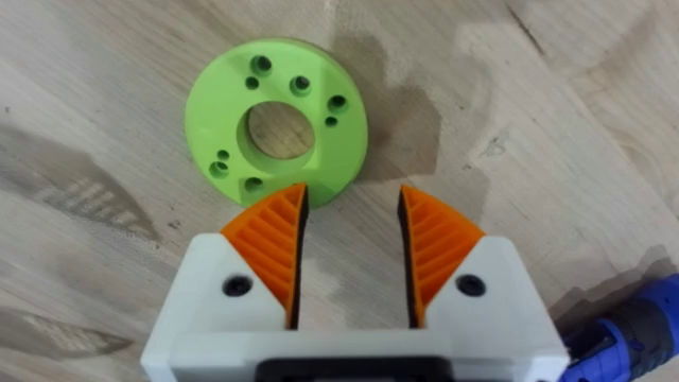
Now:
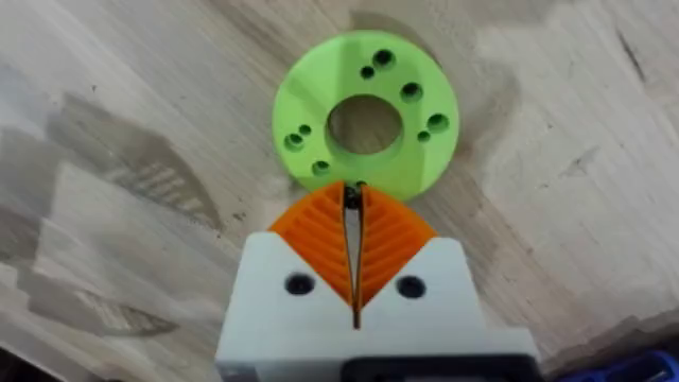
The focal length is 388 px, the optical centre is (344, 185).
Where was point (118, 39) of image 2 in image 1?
[22, 58]
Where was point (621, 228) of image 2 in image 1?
[548, 202]
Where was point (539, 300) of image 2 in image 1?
hidden
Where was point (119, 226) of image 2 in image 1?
[56, 246]
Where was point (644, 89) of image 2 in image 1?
[545, 63]
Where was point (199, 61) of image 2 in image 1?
[108, 73]
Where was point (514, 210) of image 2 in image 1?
[442, 193]
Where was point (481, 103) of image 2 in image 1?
[390, 91]
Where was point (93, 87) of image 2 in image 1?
[6, 109]
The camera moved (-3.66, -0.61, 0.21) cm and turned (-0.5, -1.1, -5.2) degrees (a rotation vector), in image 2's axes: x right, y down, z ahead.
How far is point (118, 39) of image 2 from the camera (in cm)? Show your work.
Match in image 1: (22, 58)
Lens distortion: small
With the camera's turn undone = (22, 58) rotated by (0.5, 1.1, 5.2) degrees = (46, 28)
Parallax in x = 46 - 118 = -72 px
Pixels from centre = 46 - 344 = -298 px
Depth = (focal length × move right - pixels from centre × move ahead) / parallax = (388 × (-3.66) - (-298) × 0.21) / (-72) = (-1420.08 - (-62.58)) / (-72) = -1357.5 / (-72) = 18.9 cm
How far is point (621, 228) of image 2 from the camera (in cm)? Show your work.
Match in image 1: (548, 202)
Lens distortion: small
With the camera's turn undone = (548, 202) rotated by (0.5, 1.1, 5.2) degrees = (555, 218)
Parallax in x = 555 - 621 = -66 px
Pixels from centre = 555 - 344 = 211 px
Depth = (focal length × move right - pixels from centre × move ahead) / parallax = (388 × (-3.66) - 211 × 0.21) / (-66) = (-1420.08 - 44.31) / (-66) = -1464.39 / (-66) = 22.2 cm
